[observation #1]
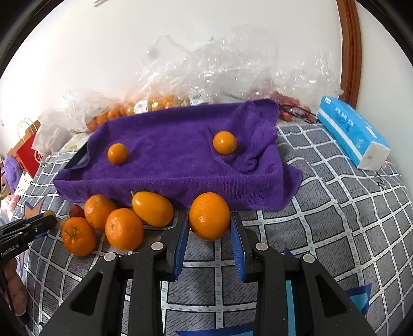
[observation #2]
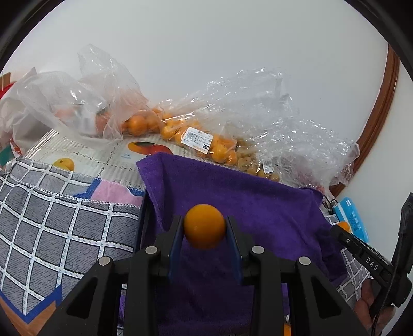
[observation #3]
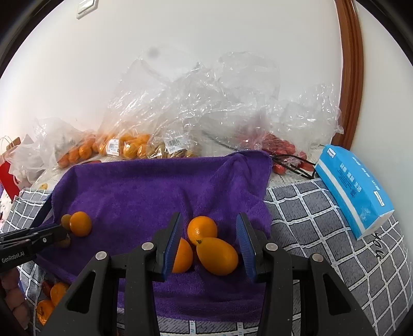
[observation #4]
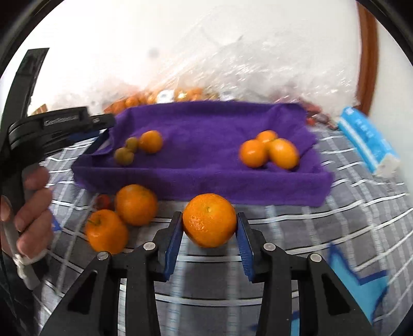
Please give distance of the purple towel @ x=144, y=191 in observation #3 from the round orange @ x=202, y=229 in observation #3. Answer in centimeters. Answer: 13.0 centimetres
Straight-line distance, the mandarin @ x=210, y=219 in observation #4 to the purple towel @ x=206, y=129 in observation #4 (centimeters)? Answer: 20.2 centimetres
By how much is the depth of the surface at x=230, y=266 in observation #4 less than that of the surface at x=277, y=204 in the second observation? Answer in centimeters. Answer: 15.8 centimetres
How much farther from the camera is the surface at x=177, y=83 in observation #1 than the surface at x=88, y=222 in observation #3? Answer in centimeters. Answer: 19.9 centimetres
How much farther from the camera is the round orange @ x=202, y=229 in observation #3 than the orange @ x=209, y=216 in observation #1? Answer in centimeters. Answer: 4.4 centimetres
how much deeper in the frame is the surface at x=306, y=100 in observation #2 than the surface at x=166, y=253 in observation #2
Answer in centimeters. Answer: 26.4 centimetres
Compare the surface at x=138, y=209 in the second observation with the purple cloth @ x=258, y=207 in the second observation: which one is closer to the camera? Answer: The surface at x=138, y=209 in the second observation
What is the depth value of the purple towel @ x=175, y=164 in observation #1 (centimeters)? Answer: 20.9 centimetres
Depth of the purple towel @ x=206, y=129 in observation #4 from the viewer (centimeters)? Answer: 27.0 centimetres
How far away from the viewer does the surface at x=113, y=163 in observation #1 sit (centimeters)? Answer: 21.3 centimetres
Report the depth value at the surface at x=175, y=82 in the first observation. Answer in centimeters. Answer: 35.5 centimetres
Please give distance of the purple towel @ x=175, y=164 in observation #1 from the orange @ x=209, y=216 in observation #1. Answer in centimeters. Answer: 12.1 centimetres
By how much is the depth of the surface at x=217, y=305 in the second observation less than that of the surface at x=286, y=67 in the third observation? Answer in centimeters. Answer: 18.5 centimetres
